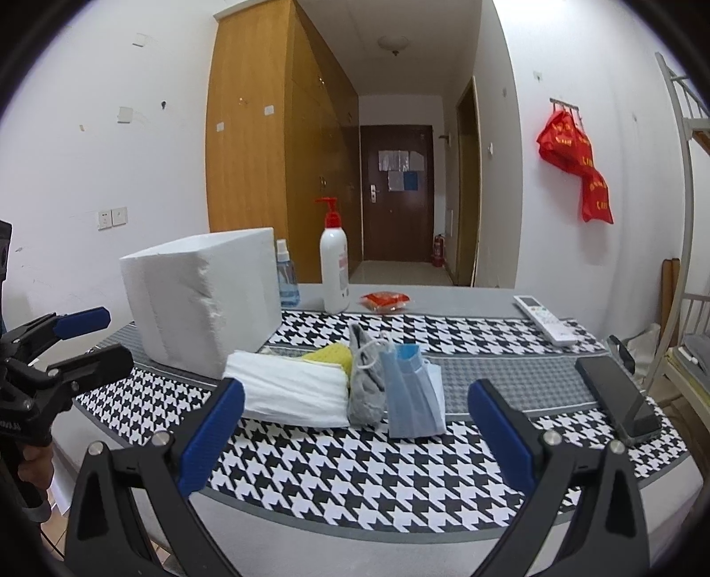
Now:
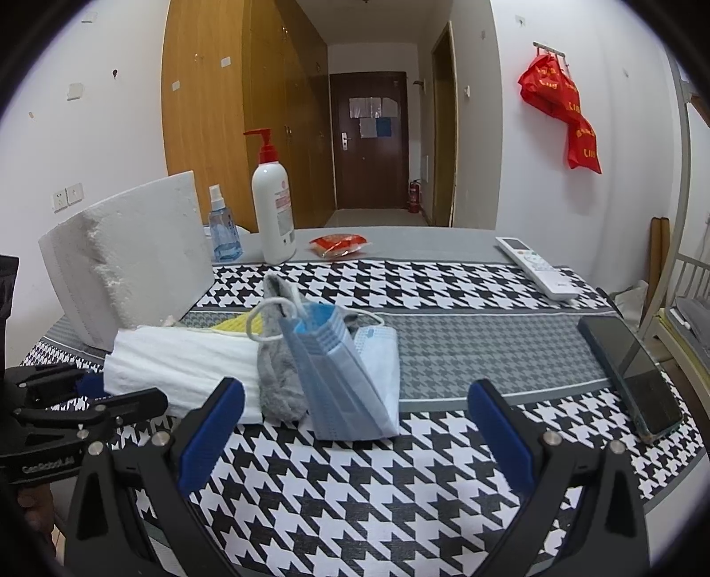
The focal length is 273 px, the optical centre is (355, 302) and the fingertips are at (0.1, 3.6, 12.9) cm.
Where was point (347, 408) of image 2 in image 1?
[420, 409]
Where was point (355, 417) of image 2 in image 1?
[423, 417]
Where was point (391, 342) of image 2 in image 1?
[439, 375]
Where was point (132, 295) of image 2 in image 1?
[226, 326]
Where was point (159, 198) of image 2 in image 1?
[250, 248]
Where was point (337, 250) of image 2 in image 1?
[386, 306]
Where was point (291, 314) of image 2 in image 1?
[388, 349]
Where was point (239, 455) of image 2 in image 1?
[331, 449]
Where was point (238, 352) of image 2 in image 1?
[329, 377]
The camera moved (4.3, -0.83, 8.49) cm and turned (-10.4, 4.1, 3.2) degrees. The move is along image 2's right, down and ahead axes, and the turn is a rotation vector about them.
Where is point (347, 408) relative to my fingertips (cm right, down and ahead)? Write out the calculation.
Same point in image 1: (420, 409)
Lens distortion: too large to triangulate
Depth ≈ 13.0 cm
Right of the camera ≈ -0.4 cm
Down from the camera ≈ 5.3 cm
Offset = (right, down, depth) − fingertips = (-0.4, 5.3, 13.0) − (0.1, 3.6, 12.9) = (-0.5, 1.7, 0.1) cm
Between the fingers? maybe
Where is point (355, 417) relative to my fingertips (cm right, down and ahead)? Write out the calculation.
Same point in image 1: (423, 417)
Lens distortion: too large to triangulate
Depth ≈ 13.3 cm
Right of the camera ≈ 0.0 cm
Down from the camera ≈ 6.0 cm
Offset = (right, down, depth) − fingertips = (0.0, 6.0, 13.3) − (0.1, 3.6, 12.9) = (-0.1, 2.4, 0.4) cm
Between the fingers? no
